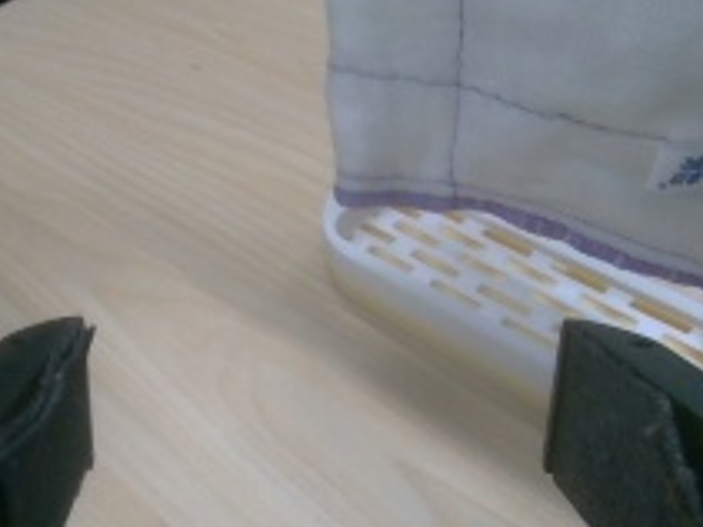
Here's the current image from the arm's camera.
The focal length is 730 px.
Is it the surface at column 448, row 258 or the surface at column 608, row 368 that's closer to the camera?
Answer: surface at column 608, row 368
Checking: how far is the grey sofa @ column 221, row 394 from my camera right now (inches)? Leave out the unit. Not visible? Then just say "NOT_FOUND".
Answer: NOT_FOUND
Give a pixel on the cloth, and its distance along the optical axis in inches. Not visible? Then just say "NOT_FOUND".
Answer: column 581, row 78, 7.6 inches
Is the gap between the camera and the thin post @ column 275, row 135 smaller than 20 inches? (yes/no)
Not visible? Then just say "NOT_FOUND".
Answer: NOT_FOUND
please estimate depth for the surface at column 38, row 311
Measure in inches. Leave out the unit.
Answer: 12.1
